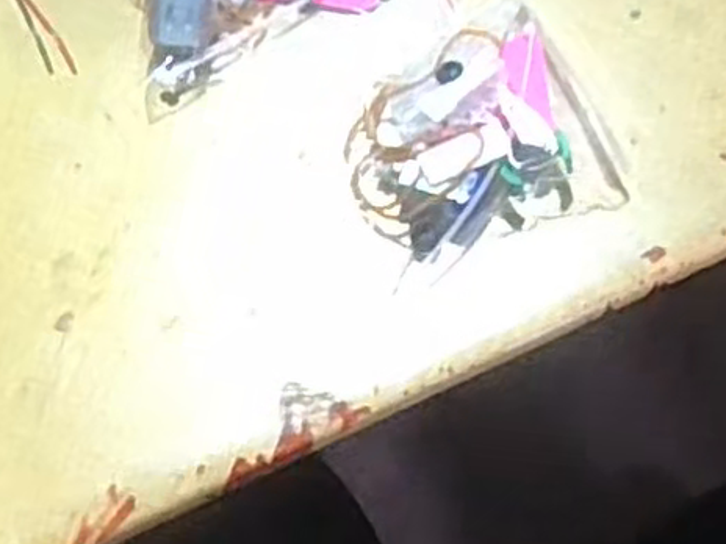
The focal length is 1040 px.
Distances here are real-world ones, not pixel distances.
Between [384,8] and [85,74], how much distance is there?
110mm

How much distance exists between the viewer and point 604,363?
1076 millimetres

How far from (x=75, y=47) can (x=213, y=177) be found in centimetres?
7.5

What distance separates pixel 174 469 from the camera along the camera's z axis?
0.312 m

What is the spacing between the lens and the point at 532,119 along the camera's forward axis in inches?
12.92

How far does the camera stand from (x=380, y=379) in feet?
1.046

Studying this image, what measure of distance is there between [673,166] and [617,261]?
0.040 meters

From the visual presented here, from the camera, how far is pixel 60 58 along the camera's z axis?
37.0cm

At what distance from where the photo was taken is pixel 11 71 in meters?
0.370

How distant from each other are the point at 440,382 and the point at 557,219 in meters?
0.067

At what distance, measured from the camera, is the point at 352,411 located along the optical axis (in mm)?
317

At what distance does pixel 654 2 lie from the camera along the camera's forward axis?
1.207 feet

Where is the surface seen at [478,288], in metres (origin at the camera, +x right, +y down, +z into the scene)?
(0.036, 0.004, 0.328)

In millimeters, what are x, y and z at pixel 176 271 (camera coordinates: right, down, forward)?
(-60, -1, 339)

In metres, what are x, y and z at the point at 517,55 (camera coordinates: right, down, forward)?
(0.052, -0.073, 0.340)

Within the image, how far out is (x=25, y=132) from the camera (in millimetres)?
360
